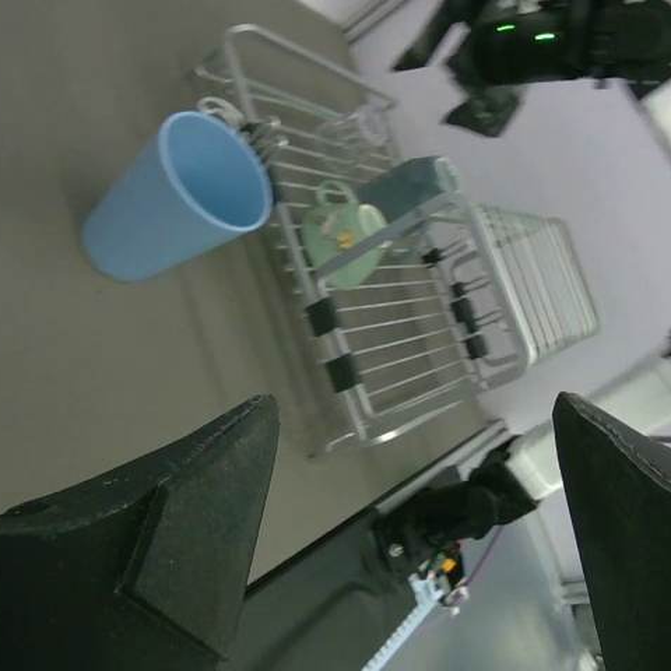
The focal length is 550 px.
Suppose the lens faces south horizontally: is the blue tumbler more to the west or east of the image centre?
East

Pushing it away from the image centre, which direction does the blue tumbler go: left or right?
Left

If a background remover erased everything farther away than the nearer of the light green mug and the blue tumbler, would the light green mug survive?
No

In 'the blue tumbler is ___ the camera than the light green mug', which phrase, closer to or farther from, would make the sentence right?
Closer to

